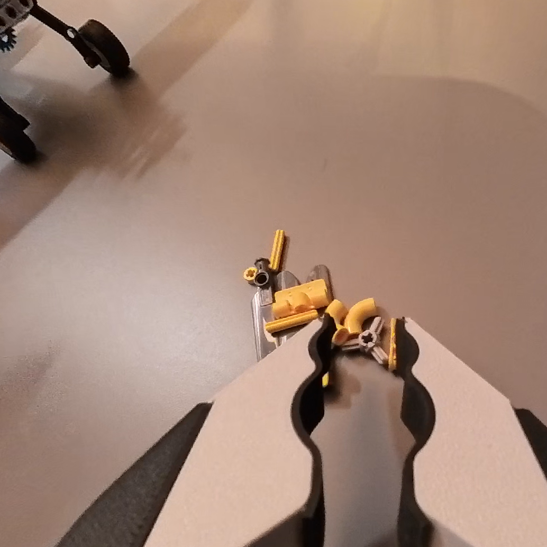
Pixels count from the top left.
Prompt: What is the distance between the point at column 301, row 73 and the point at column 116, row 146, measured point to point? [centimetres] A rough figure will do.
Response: Approximately 13 centimetres.

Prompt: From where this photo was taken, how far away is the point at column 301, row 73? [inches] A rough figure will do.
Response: Approximately 12 inches.

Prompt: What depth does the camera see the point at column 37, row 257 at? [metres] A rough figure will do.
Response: Approximately 0.28 metres.

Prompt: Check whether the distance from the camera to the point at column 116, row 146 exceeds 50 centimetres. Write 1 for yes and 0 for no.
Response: 0

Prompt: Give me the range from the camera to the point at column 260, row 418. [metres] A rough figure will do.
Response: Approximately 0.09 metres.

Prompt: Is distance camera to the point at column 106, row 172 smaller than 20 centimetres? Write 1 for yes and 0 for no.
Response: 0

